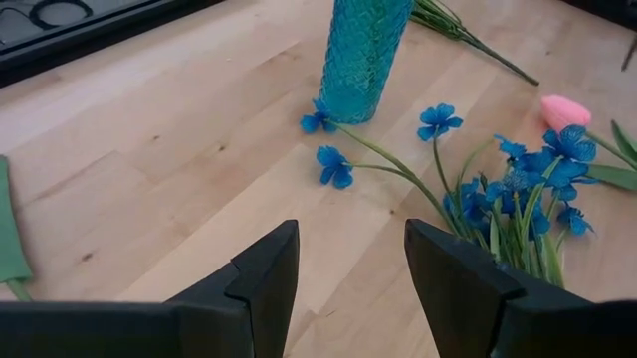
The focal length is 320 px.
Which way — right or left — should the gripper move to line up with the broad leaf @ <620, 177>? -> Right.
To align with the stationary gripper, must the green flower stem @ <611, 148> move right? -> Nope.
